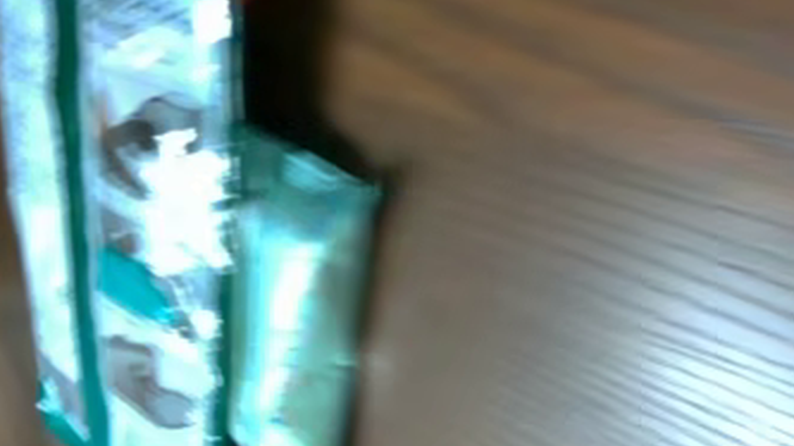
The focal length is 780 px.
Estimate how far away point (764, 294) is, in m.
0.164
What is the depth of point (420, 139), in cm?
22.0
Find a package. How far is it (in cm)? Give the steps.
Pixel: (308, 208)
Edge pixels: (234, 317), (355, 326)
Span in pixels = √((355 - 234)² + (326 - 317)²) = 121 px
Actual span ≈ 3.9 cm
Depth = focal length × actual span / span in pixels = 780 × 3.9 / 121 = 25.1 cm
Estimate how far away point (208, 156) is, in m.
0.229
